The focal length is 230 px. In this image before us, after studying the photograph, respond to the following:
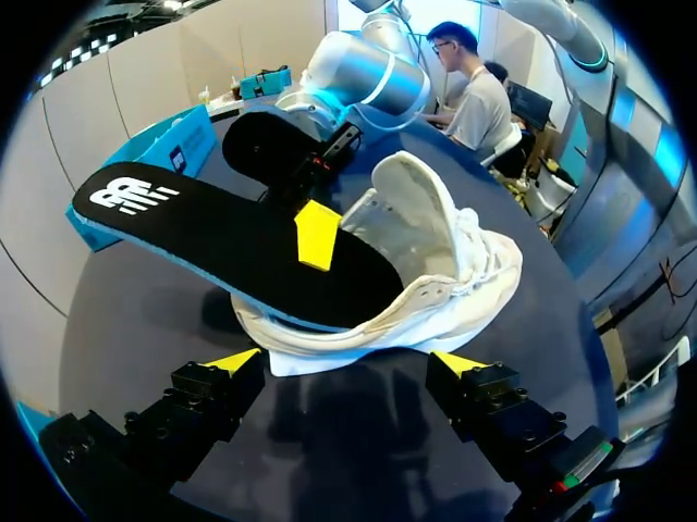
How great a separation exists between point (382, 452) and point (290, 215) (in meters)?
0.203

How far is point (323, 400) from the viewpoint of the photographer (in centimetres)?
17.7

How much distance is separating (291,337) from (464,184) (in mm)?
399

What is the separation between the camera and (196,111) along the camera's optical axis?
1.257 ft

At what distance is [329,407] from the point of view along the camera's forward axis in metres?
0.173

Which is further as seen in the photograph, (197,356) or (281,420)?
(197,356)

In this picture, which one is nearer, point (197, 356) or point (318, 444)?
point (318, 444)

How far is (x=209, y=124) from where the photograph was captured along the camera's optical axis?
1.550 ft

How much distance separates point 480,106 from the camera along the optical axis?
60.6cm

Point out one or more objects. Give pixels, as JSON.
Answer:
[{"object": "shoe", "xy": [436, 256]}]

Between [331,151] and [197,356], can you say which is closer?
[331,151]

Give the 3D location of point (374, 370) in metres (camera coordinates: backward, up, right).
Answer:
(-0.193, -0.094, 0.025)

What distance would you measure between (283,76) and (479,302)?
1715 millimetres

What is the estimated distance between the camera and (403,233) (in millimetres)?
171

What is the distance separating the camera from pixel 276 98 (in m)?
1.192

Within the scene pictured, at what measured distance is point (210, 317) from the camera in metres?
0.222

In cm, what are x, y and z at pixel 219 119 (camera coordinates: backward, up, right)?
(-125.7, 109.4, -94.3)

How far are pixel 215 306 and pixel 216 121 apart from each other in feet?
5.675
